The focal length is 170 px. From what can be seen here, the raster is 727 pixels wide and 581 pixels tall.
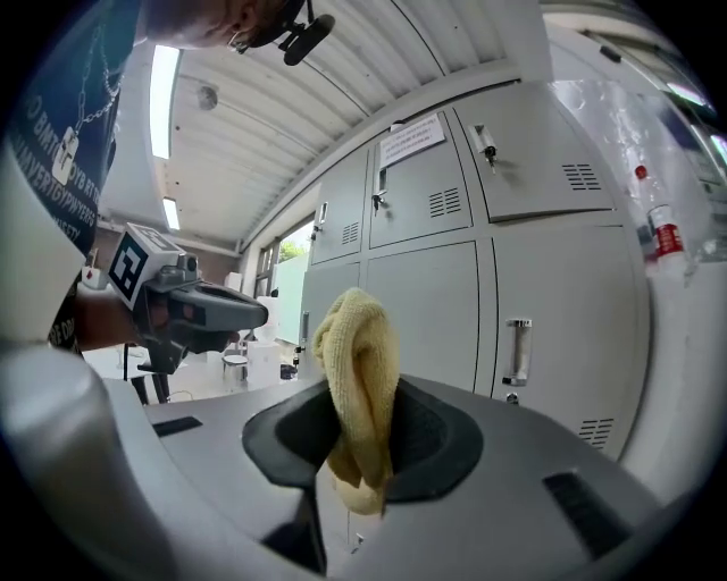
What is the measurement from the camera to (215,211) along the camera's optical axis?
2.545m

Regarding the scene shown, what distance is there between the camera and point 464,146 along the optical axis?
12.21 inches

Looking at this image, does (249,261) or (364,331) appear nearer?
(364,331)

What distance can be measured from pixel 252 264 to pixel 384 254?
4.267 metres

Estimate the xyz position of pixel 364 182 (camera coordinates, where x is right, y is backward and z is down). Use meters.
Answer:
(-0.007, -0.528, -0.358)

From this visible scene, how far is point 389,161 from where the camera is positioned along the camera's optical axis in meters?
0.461

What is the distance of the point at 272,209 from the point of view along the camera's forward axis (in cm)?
246.3

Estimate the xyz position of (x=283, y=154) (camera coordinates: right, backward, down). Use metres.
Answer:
(-0.962, -1.589, -1.549)

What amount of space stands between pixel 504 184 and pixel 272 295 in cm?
331.9

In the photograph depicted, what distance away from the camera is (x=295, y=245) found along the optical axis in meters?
2.730

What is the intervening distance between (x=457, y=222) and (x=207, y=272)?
18.048 ft

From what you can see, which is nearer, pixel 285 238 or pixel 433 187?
pixel 433 187

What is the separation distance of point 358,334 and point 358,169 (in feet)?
2.185

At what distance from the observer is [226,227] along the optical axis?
126.09 inches

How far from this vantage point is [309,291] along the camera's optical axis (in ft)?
1.942

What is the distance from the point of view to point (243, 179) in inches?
74.88

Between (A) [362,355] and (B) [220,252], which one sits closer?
(A) [362,355]

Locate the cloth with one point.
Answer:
(357, 386)
